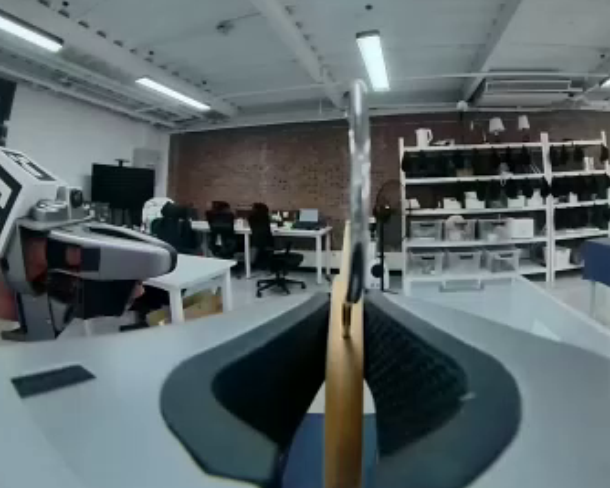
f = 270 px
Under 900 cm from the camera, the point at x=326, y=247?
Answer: yes
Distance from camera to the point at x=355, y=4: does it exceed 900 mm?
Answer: yes
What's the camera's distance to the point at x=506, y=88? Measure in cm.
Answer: Approximately 255.5 cm.
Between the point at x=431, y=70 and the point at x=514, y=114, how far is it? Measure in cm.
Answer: It comes to 159.8 cm.
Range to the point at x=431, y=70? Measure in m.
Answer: The point at x=431, y=70 sits about 2.860 m away.
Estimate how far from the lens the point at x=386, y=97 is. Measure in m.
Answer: The camera is 3.749 m from the point at x=386, y=97.
